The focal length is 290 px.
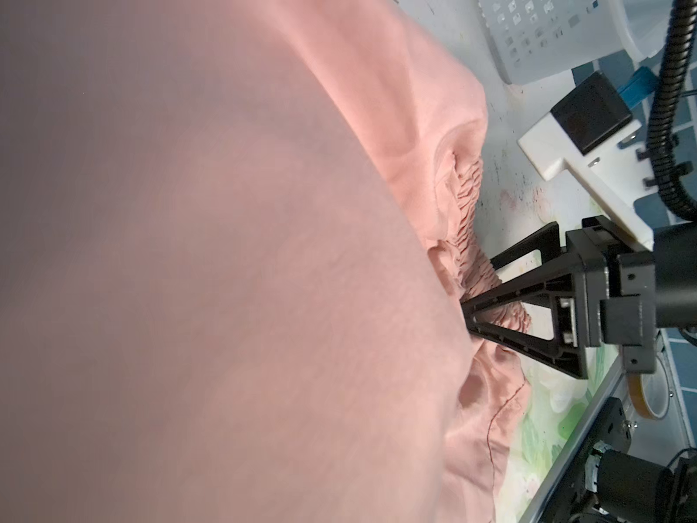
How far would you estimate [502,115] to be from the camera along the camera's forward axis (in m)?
0.311

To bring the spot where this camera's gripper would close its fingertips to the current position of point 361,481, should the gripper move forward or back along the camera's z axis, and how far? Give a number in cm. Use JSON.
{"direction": "back", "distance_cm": 1.8}

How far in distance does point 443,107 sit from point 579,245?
10.4 centimetres

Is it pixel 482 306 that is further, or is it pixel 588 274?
pixel 482 306

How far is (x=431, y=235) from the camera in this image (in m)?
0.179

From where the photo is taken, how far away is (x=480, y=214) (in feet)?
0.914

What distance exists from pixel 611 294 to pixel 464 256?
0.285 ft

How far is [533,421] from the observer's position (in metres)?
0.286

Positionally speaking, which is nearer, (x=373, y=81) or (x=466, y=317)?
(x=373, y=81)

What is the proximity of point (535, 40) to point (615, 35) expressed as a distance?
0.059 meters

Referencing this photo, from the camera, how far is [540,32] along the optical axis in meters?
0.262

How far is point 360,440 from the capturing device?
9.2cm

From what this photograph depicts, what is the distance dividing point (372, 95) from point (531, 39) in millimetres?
230

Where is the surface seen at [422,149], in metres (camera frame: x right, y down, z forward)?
(0.038, -0.053, 0.153)

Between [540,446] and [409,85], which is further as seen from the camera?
[540,446]

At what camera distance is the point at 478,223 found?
0.275 metres

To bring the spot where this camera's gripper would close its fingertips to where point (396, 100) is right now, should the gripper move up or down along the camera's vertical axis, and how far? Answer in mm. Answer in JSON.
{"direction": "up", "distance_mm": 128}

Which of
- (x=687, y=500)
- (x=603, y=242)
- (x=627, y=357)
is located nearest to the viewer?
(x=627, y=357)

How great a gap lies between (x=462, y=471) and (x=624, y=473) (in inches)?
9.61

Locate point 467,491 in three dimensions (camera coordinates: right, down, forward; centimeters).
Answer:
(7.9, 14.2, 17.9)

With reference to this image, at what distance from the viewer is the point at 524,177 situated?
0.321 m

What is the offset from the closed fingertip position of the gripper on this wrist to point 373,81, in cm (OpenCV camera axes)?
(0.8, -13.4, 4.9)

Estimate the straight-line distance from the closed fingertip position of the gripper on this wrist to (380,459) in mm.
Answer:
9

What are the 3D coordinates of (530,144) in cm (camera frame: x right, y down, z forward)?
(9.6, -5.7, 15.5)

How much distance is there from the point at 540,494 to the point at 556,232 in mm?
261

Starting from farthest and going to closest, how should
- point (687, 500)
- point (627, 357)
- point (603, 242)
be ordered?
point (687, 500) → point (603, 242) → point (627, 357)

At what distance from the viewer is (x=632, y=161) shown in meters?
0.150
